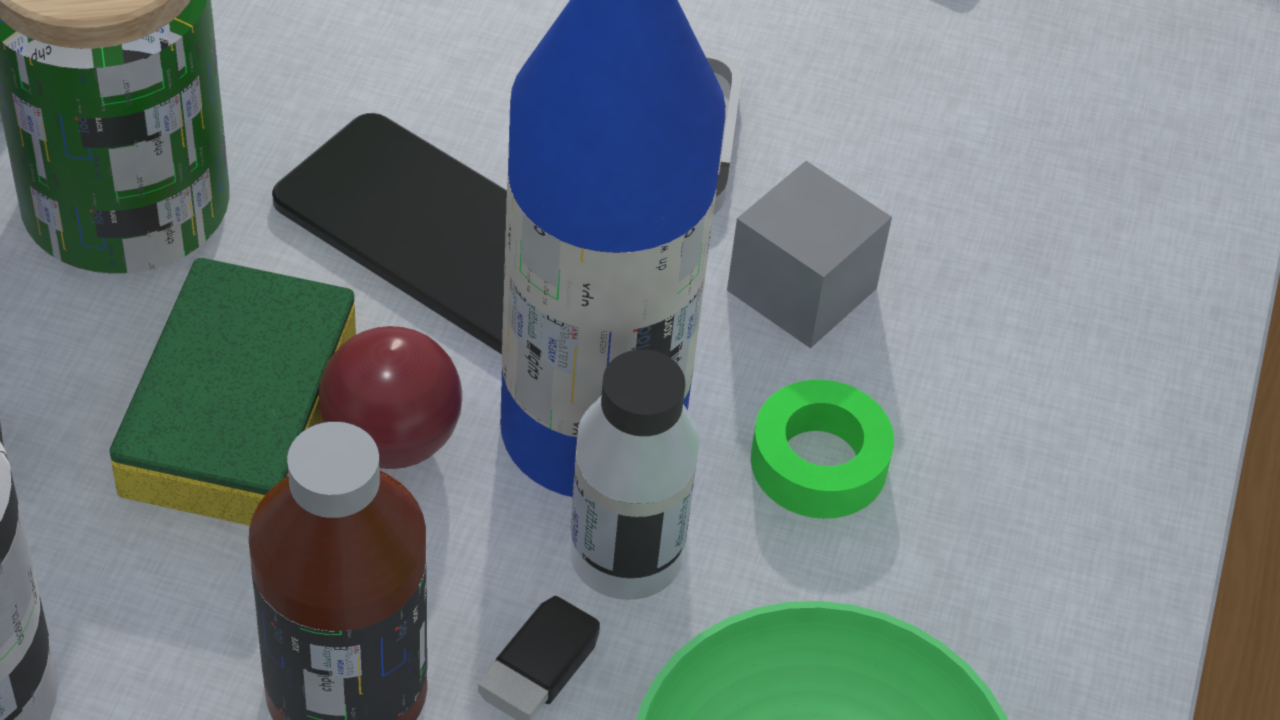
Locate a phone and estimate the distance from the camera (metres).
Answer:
[407,219], 1.058 metres

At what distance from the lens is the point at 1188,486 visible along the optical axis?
100.4cm

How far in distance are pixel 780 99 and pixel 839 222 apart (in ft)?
0.417

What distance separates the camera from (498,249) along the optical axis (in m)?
1.051

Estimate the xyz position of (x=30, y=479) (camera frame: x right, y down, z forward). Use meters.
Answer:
(-0.242, 0.047, 0.970)

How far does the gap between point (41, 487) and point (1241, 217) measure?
1.761 ft

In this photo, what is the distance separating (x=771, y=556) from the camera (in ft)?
3.180

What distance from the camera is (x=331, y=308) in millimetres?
996

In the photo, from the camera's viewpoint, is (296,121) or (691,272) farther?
(296,121)

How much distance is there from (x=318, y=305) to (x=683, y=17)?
241 mm

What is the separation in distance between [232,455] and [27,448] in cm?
9.4

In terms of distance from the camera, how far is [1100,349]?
41.24 inches

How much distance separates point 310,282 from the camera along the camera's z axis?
1003mm

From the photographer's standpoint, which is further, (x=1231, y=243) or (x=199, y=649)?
(x=1231, y=243)

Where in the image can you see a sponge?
(229,389)

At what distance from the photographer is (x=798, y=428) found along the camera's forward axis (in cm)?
100.5

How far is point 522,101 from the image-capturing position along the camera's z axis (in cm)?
84.7

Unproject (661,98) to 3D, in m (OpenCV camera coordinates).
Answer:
(0.007, -0.088, 0.826)

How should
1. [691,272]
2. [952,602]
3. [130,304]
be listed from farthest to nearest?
[130,304], [952,602], [691,272]
